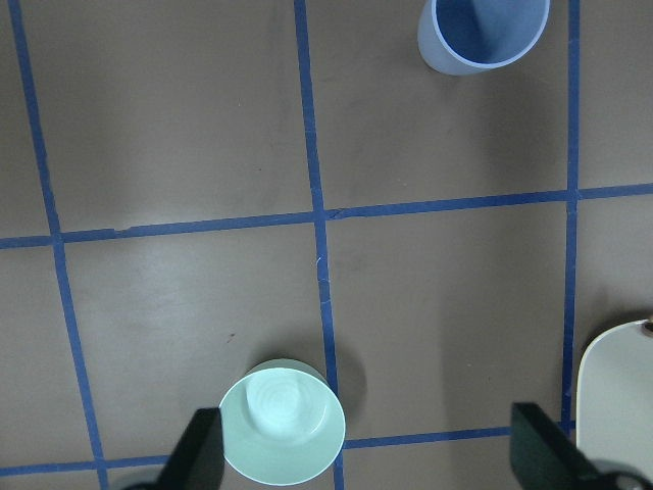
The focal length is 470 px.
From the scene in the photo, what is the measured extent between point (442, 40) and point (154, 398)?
417 millimetres

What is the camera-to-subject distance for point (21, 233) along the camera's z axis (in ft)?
1.432

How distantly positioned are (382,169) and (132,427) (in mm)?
358

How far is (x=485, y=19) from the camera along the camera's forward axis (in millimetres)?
402

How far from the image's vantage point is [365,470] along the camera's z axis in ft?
1.613

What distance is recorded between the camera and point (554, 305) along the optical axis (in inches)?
18.11

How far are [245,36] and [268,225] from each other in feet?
0.544

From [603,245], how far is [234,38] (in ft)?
1.278

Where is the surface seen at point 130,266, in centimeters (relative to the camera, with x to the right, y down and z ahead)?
(-19.1, 2.4, 44.5)

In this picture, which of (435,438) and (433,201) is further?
(435,438)

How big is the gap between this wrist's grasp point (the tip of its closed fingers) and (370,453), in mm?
366

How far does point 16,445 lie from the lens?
0.479m

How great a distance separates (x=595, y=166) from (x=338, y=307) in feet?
0.894

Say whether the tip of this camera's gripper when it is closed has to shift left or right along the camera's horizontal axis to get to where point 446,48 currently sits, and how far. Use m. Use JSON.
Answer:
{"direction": "right", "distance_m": 0.068}

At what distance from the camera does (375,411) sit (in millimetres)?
479

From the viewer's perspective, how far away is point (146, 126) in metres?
0.420

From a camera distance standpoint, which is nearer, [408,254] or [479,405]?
[408,254]

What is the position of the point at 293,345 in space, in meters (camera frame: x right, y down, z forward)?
(-0.039, 0.102, 0.463)

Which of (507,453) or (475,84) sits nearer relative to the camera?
(475,84)

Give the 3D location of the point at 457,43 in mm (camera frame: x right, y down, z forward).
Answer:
(108, -172, 409)

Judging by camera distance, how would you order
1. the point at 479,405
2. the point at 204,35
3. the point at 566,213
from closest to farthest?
the point at 204,35 < the point at 566,213 < the point at 479,405

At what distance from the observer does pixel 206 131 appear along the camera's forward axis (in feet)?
1.383

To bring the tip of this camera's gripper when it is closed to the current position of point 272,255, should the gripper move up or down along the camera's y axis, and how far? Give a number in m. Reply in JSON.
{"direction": "up", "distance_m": 0.047}

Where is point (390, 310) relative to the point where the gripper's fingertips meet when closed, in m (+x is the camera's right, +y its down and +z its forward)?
(0.045, 0.007, 0.298)

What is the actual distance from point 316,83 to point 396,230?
5.94 inches

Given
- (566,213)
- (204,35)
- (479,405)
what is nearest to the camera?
(204,35)

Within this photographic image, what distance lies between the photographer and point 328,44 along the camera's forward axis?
409mm
